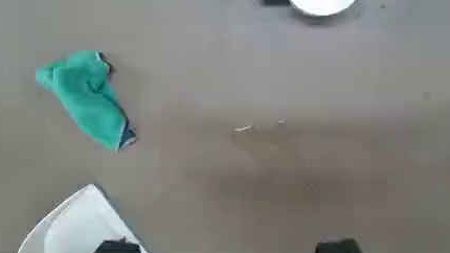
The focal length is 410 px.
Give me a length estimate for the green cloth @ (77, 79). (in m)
roughly 0.149 meters
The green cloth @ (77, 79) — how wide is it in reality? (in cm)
roughly 7.1 centimeters
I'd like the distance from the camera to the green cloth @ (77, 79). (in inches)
roughly 21.0 inches
